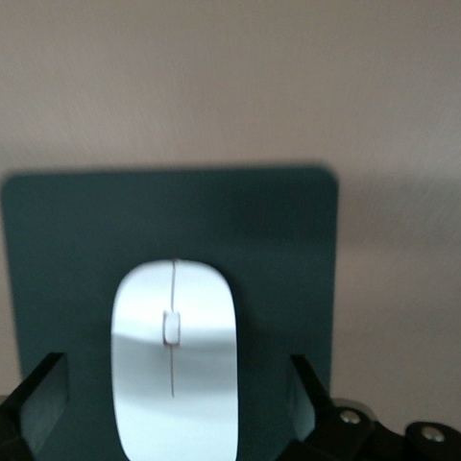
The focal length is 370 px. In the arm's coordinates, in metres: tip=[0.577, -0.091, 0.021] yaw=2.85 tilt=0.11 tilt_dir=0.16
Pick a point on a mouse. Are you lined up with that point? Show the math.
Mouse: pixel (173, 326)
Where the gripper would land: (177, 375)
Gap right in the picture ≈ -0.001 m
Gap up in the picture ≈ 0.023 m
Picture right, in the arm's axes = (cos(yaw), sin(yaw)) = (cos(2.85), sin(2.85)) = (-0.958, 0.287)
Picture up, in the arm's axes = (-sin(yaw), cos(yaw)) = (-0.287, -0.958)
Move = gap right × picture right + gap up × picture up = -0.001 × (-0.958, 0.287) + 0.023 × (-0.287, -0.958) = (-0.006, -0.022) m
Goal = tip + move = (0.577, -0.091) + (-0.006, -0.022) = (0.571, -0.113) m
Length of the move = √((-0.006)² + (-0.022)²) = 0.023 m
Lined up (within 0.02 m)? 0.023 ≥ 0.02, so no
